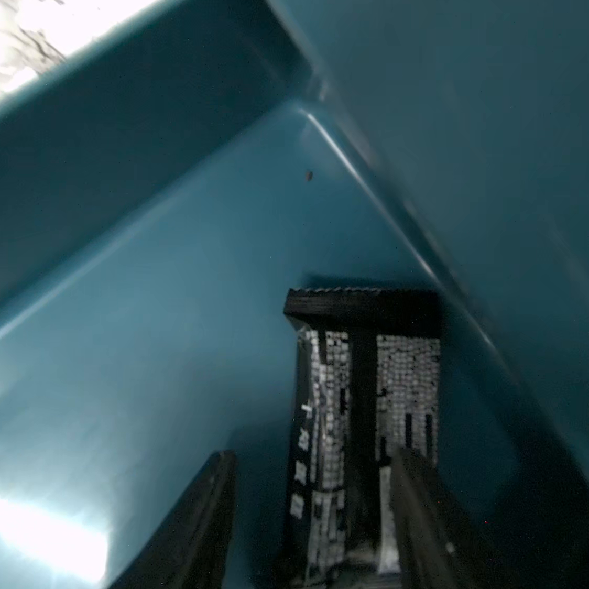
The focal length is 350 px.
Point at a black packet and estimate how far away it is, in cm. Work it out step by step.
Location: (370, 345)
Edges: (290, 437), (436, 442)
Size in pixels = √((436 − 290)² + (442 − 437)²) = 146 px
True size ≈ 4.2 cm
Depth = focal length × true size ÷ size in pixels = 350 × 4.2 ÷ 146 = 10.1 cm
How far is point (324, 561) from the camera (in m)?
0.064
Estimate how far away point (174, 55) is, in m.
0.065
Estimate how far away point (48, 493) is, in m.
0.090
